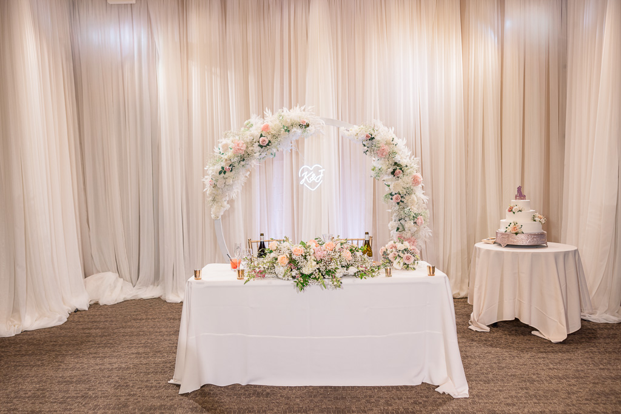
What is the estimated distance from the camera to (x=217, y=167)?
336 cm

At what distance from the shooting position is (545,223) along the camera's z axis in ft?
17.1

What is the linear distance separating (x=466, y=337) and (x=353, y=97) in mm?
3066

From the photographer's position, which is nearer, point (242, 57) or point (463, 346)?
point (463, 346)

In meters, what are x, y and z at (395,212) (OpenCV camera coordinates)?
(0.71, 0.05, 3.50)

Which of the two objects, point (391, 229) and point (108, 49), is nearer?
point (391, 229)

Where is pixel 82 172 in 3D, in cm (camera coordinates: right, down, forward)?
(-309, -47, 565)

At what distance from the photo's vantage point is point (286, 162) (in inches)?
208

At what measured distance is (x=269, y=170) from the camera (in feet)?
17.6

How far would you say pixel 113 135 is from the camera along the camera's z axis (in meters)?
5.57

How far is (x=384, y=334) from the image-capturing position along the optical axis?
2.85 meters

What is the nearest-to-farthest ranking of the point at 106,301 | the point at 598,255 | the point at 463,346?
1. the point at 463,346
2. the point at 598,255
3. the point at 106,301

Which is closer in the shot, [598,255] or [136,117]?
[598,255]

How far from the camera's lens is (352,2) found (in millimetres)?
5211

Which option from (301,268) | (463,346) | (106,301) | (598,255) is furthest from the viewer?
(106,301)

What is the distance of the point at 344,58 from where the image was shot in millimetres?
5207

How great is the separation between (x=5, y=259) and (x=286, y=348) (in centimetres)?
342

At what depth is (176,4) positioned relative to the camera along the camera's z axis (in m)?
5.32

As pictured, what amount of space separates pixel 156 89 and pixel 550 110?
4.98m

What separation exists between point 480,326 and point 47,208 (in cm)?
474

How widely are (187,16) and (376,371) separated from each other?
4779mm

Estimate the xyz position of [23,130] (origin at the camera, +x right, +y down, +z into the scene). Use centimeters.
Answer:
(-306, -82, 446)

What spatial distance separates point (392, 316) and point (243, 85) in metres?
3.66
